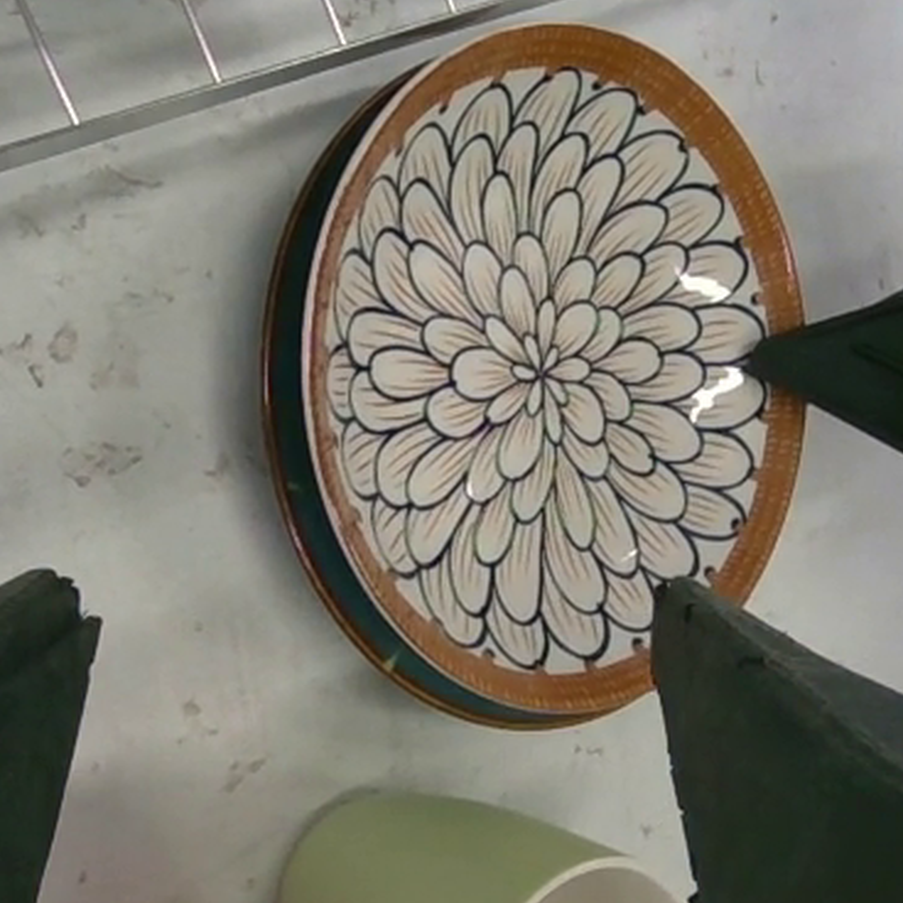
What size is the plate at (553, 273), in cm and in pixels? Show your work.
Physical span ~ 20.3 cm
Edges: (544, 28), (560, 715)
Span in pixels = sqrt((560 - 544)**2 + (715 - 28)**2) = 687 px
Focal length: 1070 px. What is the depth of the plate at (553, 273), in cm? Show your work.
Depth = focal length * physical span / span in pixels = 1070 * 20.3 / 687 = 31.6 cm
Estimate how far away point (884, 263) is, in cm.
49.3
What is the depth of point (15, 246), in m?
0.27
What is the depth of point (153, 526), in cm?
29.3
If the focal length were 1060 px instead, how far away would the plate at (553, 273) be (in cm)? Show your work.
Depth = focal length * physical span / span in pixels = 1060 * 20.3 / 687 = 31.3 cm
